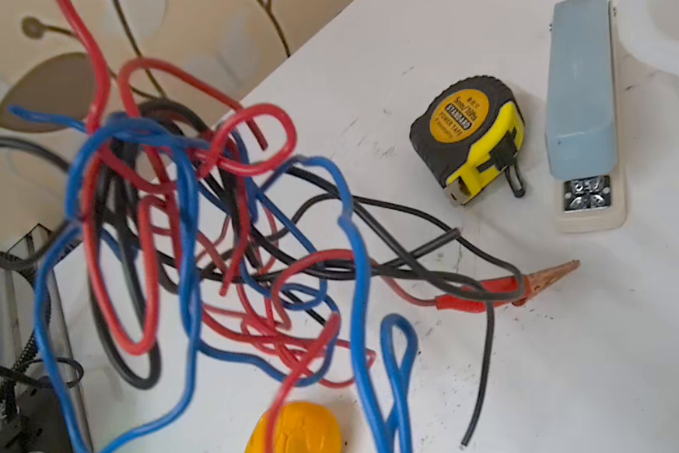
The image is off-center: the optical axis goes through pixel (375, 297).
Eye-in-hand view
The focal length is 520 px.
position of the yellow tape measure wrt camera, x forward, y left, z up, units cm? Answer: (33.0, -4.5, 9.8)
